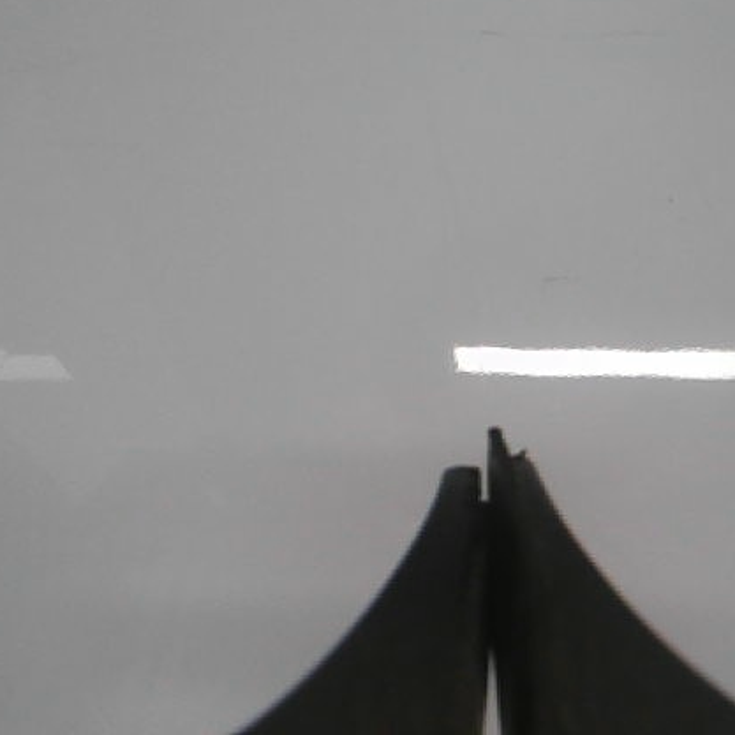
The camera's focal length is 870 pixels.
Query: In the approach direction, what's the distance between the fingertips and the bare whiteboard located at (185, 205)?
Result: 23.6 centimeters
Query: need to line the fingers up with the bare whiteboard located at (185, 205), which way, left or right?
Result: left
